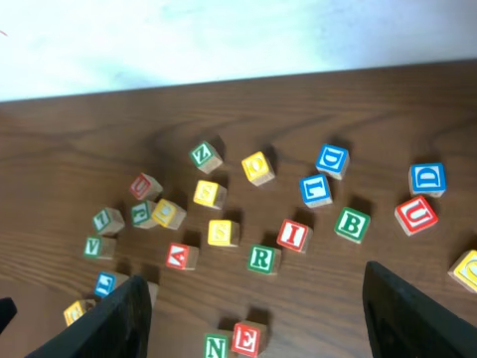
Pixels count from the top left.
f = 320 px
Q: OK, so which way does the yellow block at (205, 195) need to be slid to line up with the gripper, left or right in this view?
A: right
Q: Hey, the place where the cube at (416, 218) is: how would the yellow block at (205, 195) have to move to get there, in the camera's left/right, up/down and forward/back? Use millimetres. Positive means right and up and forward.
A: +229, -18, -97
Q: Seen from the wrist camera, is moving the green block at (353, 223) toward the yellow block at (205, 195) a move to the right or to the left?
A: left
